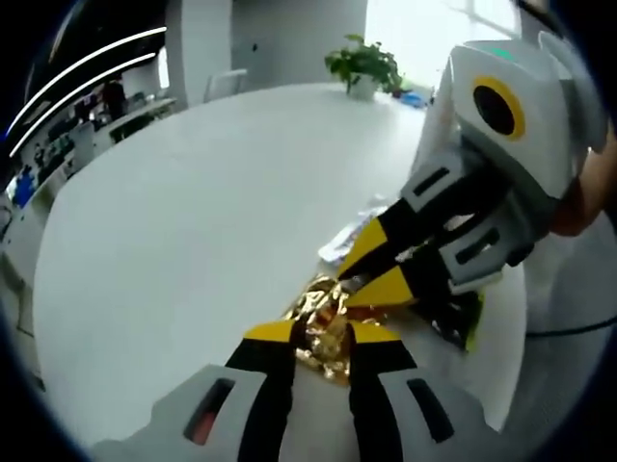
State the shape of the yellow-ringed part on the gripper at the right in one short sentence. It is a rounded oval with a dark center.
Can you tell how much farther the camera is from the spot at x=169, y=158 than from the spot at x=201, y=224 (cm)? The spot at x=169, y=158 sits 11.9 cm further back.
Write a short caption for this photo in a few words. Two grippers handling a shiny packet
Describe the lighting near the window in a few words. Bright and overexposed
